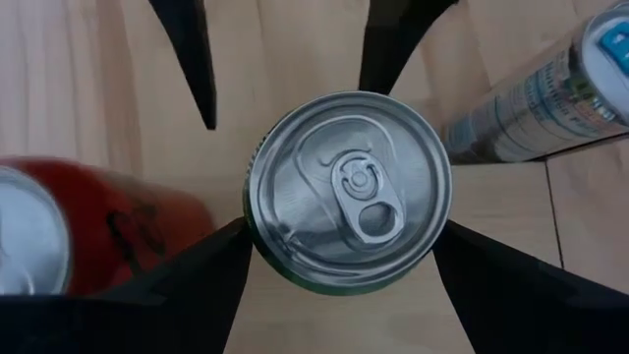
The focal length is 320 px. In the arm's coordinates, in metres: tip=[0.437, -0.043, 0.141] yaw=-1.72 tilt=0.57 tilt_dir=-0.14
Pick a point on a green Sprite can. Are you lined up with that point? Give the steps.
Green Sprite can: at (348, 185)
Going straight down, the gripper lands at: (346, 235)
Gap right in the picture ≈ -0.001 m
Gap up in the picture ≈ 0.012 m
Picture right, in the arm's axes = (cos(yaw), sin(yaw)) = (cos(-1.72), sin(-1.72)) = (-0.149, -0.989)
Picture up, in the arm's axes = (-sin(yaw), cos(yaw)) = (0.989, -0.149)
Move = gap right × picture right + gap up × picture up = -0.001 × (-0.149, -0.989) + 0.012 × (0.989, -0.149) = (0.012, -0.001) m
Target = tip + move = (0.437, -0.043) + (0.012, -0.001) = (0.449, -0.044) m
Distance to move = √(0.012² + (-0.001)²) = 0.012 m
Lined up (within 0.02 m)? 0.012 < 0.02, so yes
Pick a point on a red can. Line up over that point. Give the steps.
Red can: at (94, 224)
Going straight down, the gripper lands at: (346, 235)
Gap right in the picture ≈ -0.075 m
Gap up in the picture ≈ 0.003 m
Picture right, in the arm's axes = (cos(yaw), sin(yaw)) = (cos(-1.72), sin(-1.72)) = (-0.149, -0.989)
Picture up, in the arm's axes = (-sin(yaw), cos(yaw)) = (0.989, -0.149)
Move = gap right × picture right + gap up × picture up = -0.075 × (-0.149, -0.989) + 0.003 × (0.989, -0.149) = (0.014, 0.074) m
Target = tip + move = (0.437, -0.043) + (0.014, 0.074) = (0.451, 0.031) m
Distance to move = √(0.014² + 0.074²) = 0.075 m
Lined up before moving (within 0.02 m)? 0.075 ≥ 0.02, so no
